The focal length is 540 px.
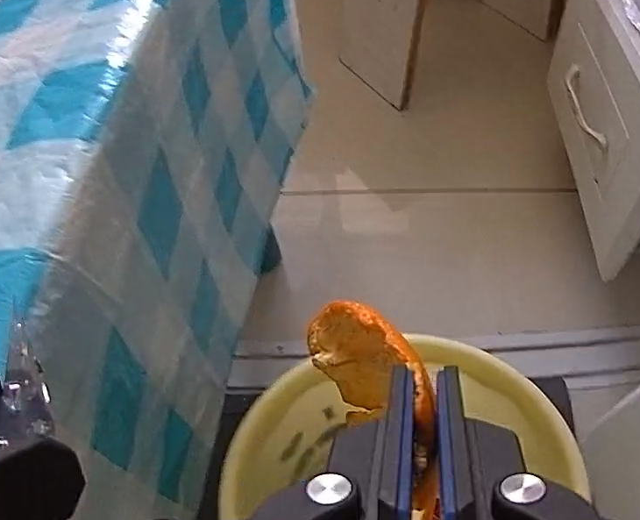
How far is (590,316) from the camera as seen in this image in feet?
1.959

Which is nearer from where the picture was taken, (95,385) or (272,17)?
(95,385)

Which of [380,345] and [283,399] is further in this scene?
[283,399]

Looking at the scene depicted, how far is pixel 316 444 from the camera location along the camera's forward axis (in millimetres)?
427

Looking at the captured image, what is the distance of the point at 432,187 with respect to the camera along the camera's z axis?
0.723 meters

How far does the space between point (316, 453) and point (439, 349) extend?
0.568ft

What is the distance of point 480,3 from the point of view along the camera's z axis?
0.955 m

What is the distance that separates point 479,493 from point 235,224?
41.6 centimetres

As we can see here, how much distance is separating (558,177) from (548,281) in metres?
0.173

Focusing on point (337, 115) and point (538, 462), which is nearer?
point (538, 462)

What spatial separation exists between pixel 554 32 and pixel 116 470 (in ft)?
3.170

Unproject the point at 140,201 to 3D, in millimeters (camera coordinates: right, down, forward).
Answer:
(-94, -29, 268)

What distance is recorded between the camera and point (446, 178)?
728 millimetres

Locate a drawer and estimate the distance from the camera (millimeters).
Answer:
(637, 122), 415 millimeters

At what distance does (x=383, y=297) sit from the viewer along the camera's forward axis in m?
0.646

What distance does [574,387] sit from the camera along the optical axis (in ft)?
1.826

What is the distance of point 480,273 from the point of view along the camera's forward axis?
647 millimetres

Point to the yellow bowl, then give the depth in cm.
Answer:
(519, 411), 32.2 cm

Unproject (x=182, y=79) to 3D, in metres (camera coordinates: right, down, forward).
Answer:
(-0.092, -0.114, 0.327)
